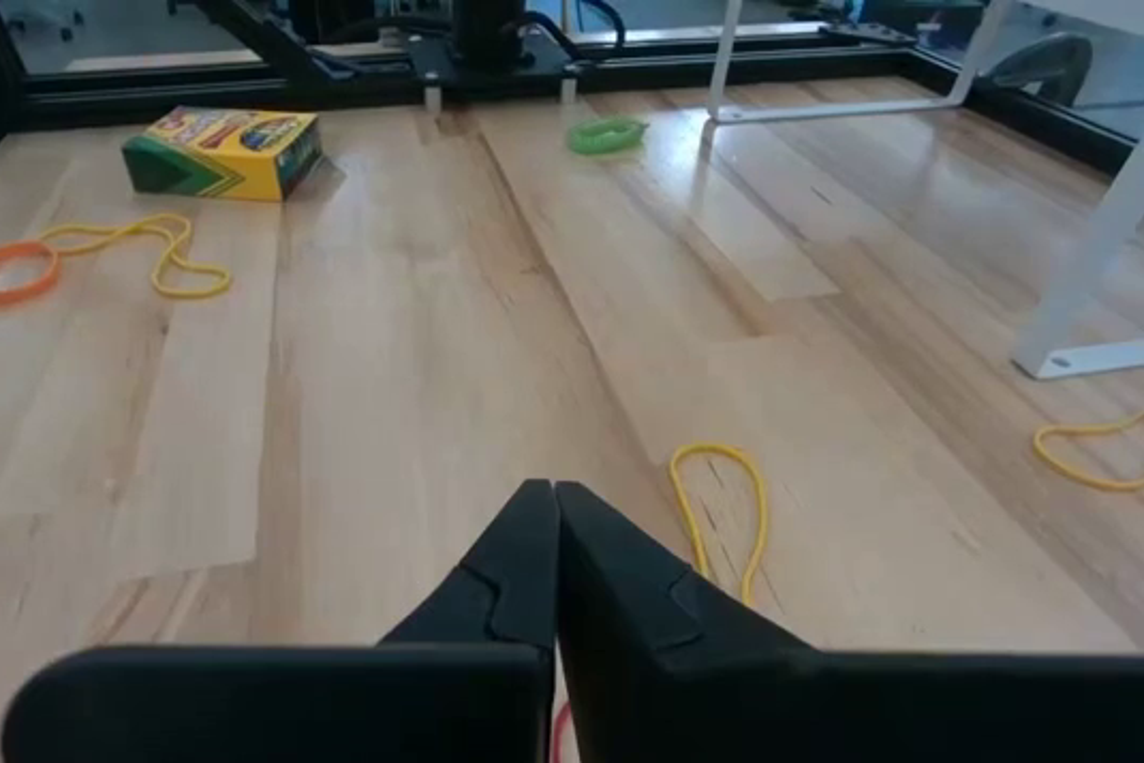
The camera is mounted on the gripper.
Give me the range from the camera to the box at (210,152). Answer in mm. -> 400 millimetres
Sanity check: how long is the box at (210,152) really? Answer in mm. -> 112 millimetres
